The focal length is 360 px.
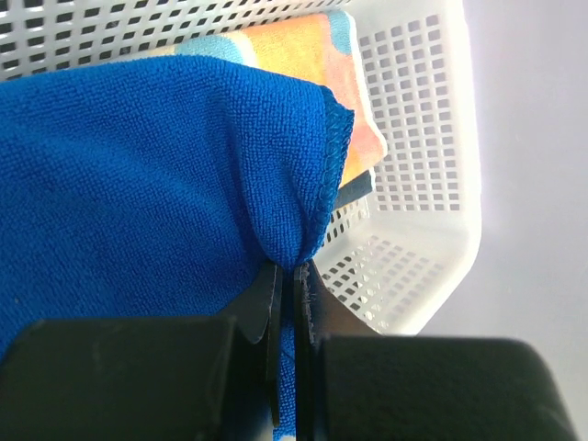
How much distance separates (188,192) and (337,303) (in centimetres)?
7.1

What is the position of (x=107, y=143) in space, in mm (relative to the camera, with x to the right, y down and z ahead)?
(-64, -26, 121)

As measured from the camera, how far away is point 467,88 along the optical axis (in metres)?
0.278

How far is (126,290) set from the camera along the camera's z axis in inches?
4.96

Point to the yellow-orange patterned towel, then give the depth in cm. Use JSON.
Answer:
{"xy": [303, 46], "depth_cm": 24.6}

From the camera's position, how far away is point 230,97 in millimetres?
124

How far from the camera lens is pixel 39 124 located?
0.111 metres

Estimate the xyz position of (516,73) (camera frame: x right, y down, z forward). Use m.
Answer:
(0.159, -0.105, 0.255)

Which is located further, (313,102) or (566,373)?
(566,373)

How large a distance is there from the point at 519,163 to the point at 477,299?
163mm

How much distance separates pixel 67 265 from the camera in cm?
11.7

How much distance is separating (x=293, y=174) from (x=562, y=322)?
0.331 metres

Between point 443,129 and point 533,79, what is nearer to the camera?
point 533,79

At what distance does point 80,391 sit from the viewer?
0.030 meters

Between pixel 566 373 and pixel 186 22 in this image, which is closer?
pixel 186 22

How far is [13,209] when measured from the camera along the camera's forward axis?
0.358ft

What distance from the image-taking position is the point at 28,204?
111mm

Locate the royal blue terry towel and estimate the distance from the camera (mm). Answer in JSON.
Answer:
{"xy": [138, 184], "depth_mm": 124}

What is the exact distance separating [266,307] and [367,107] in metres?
0.247
